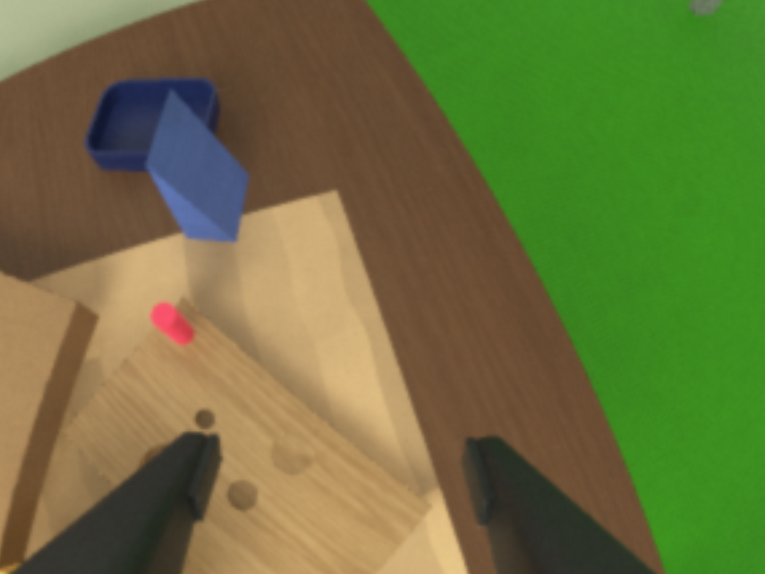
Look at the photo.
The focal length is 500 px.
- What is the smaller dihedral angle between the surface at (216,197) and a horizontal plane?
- 69 deg
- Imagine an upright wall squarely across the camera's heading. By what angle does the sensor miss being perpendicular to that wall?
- 20 deg
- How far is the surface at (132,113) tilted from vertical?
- 89 deg
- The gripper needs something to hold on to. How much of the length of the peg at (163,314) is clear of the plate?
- 4 centimetres
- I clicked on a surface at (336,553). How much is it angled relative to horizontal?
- 0 deg
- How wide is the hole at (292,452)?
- 2 centimetres
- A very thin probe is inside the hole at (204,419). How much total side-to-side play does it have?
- 1 centimetre
